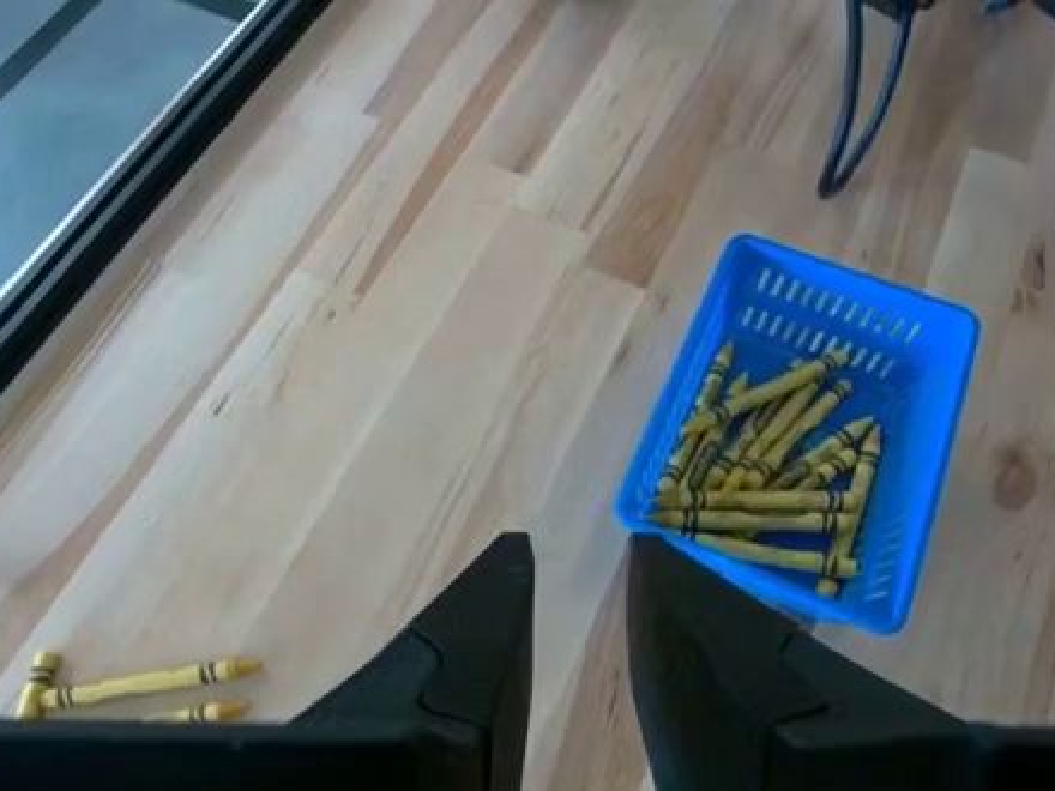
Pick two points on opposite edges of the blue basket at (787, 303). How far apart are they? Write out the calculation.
True size ≈ 11.5 cm
Opposite edges: (664, 385), (940, 481)
Size in the image = √((940 - 664)² + (481 - 385)²) = 292 px
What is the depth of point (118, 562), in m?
0.36
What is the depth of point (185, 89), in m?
0.46
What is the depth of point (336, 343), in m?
0.40
